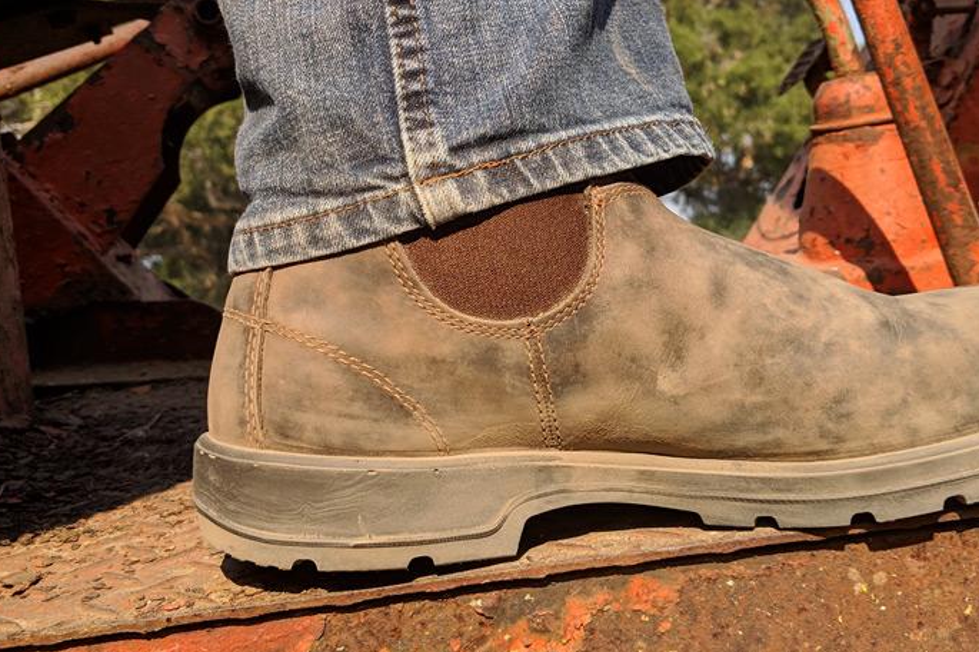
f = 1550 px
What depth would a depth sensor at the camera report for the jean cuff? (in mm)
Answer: 490 mm
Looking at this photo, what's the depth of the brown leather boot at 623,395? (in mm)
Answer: 511 mm
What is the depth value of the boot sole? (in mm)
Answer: 512 mm
